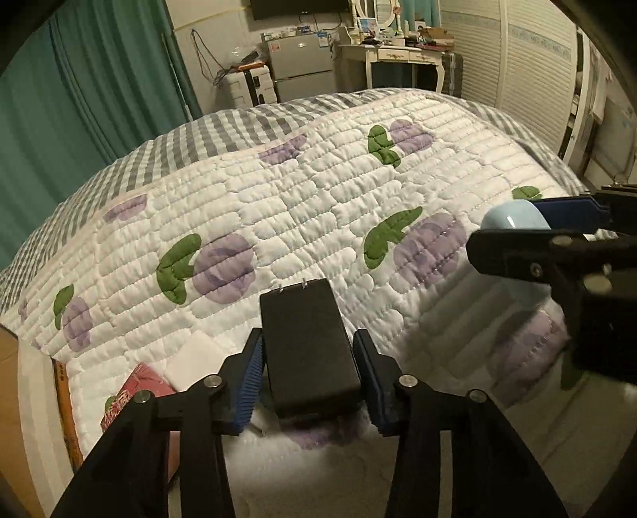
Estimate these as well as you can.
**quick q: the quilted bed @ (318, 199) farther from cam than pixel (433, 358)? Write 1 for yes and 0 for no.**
1

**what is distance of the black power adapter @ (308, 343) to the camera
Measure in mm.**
It's about 106 mm away.

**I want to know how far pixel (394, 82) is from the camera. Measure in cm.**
153.2 cm.

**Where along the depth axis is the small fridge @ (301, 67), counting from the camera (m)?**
It's about 1.144 m away.

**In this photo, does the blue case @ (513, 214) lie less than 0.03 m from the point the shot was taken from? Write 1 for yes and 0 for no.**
0

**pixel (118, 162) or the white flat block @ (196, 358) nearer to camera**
It's the white flat block @ (196, 358).

